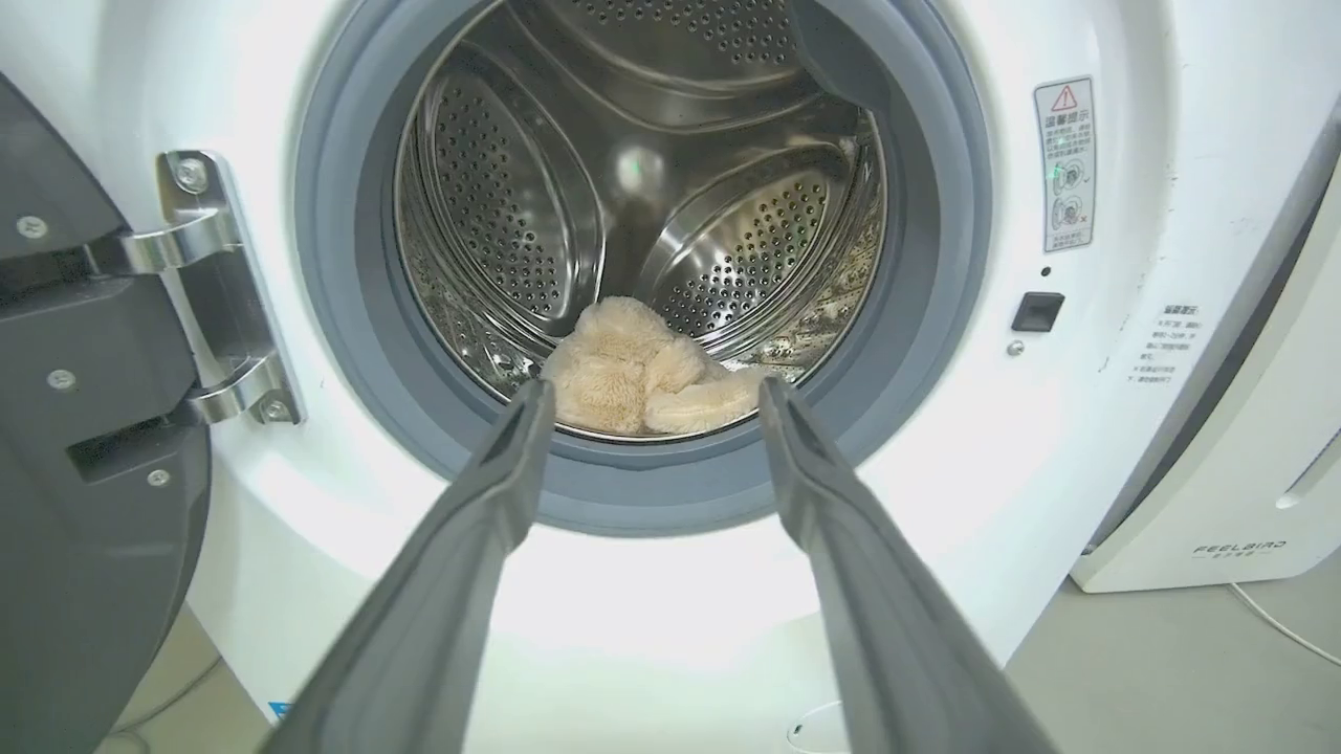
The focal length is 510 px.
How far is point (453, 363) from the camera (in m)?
0.36
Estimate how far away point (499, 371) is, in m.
0.42
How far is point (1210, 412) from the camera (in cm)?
51.9
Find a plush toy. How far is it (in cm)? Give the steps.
Location: (640, 383)
Opposite edges: (563, 341), (720, 426)
Size in the image = √((720 − 563)² + (426 − 341)²) = 179 px
True size ≈ 14.8 cm
Depth = focal length × true size ÷ size in the image = 510 × 14.8 ÷ 179 = 42.2 cm
